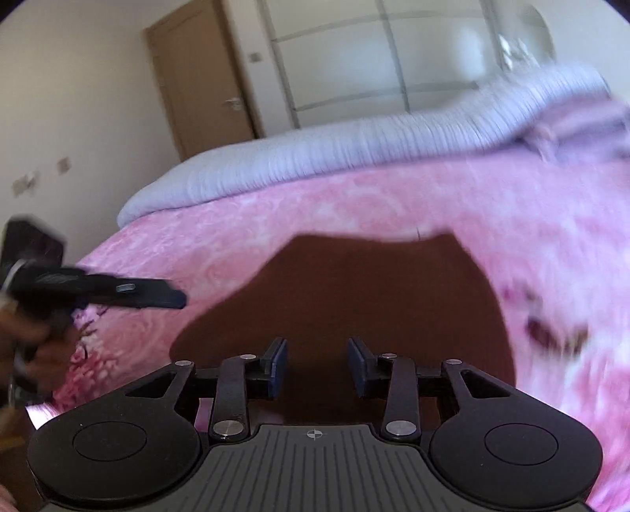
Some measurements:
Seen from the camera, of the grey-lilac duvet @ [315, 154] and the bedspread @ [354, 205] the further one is the grey-lilac duvet.
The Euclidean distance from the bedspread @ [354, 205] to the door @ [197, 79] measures 2.082 metres.
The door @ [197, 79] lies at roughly 1.774 metres from the camera.
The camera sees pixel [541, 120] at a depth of 0.564 metres.
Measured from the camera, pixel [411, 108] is 1.736 metres away.
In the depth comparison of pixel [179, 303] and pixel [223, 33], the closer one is pixel [179, 303].
